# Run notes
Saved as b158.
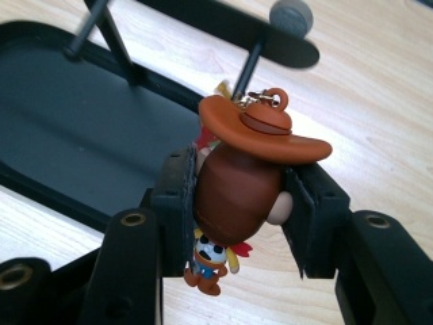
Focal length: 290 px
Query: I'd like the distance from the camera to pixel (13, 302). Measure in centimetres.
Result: 5
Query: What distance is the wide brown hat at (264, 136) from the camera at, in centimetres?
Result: 9
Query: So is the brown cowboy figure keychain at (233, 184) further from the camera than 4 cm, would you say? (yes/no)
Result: Yes.
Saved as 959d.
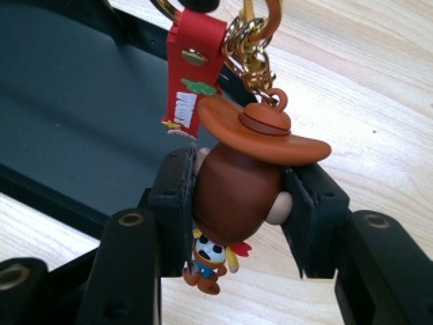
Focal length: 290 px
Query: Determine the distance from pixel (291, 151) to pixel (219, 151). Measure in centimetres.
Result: 2
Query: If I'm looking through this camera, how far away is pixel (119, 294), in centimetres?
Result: 5
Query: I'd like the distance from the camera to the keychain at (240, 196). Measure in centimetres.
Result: 9
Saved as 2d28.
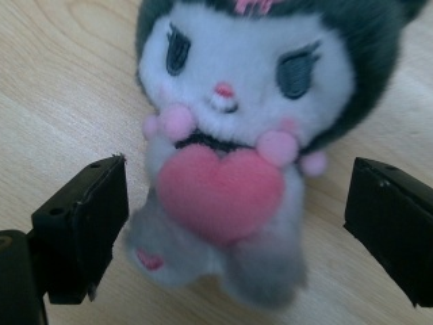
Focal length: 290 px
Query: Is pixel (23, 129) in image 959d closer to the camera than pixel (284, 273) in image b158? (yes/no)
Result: Yes.
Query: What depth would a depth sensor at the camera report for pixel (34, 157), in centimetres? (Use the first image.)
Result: 29
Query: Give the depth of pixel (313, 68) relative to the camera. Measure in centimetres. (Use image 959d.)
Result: 24
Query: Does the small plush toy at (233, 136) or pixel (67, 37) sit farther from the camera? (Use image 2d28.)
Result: pixel (67, 37)
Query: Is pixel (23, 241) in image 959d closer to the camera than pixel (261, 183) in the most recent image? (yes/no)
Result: No.
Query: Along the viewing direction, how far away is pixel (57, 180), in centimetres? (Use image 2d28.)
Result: 13
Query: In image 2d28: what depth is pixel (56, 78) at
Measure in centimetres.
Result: 12
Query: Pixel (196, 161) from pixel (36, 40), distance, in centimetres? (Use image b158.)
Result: 29
